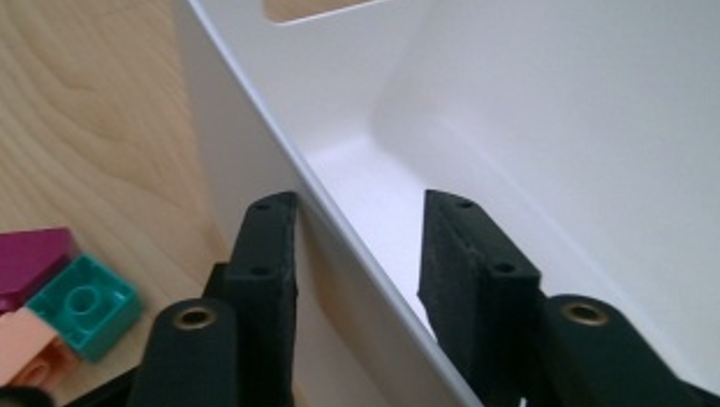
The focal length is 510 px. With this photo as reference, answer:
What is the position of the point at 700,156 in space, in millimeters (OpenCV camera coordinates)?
(134, -19, 210)

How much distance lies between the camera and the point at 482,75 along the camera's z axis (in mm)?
273

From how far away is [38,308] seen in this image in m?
0.192

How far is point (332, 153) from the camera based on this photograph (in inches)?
11.03

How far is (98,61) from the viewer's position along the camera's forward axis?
0.310m

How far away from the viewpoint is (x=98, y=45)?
319 millimetres

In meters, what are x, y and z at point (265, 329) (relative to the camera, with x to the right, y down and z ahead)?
(-0.014, 0.018, 0.072)

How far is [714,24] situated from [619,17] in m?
0.036

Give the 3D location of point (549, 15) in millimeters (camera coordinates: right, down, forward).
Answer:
(90, -90, 245)

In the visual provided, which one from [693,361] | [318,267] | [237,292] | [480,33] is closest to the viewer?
[237,292]

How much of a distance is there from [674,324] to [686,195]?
0.059 meters

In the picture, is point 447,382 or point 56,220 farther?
point 56,220

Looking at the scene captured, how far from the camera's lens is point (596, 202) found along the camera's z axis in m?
0.252

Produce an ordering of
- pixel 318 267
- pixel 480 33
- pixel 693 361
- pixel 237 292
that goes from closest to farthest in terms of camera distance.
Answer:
pixel 237 292, pixel 318 267, pixel 693 361, pixel 480 33

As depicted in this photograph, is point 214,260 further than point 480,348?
Yes

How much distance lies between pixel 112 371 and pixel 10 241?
69mm

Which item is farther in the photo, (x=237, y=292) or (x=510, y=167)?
(x=510, y=167)

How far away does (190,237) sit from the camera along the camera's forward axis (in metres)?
0.247

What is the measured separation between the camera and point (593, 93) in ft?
0.786

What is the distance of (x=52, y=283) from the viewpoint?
0.197 m

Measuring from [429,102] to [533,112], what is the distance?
5.7cm

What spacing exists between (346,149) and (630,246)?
0.147m

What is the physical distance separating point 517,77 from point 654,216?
91 mm
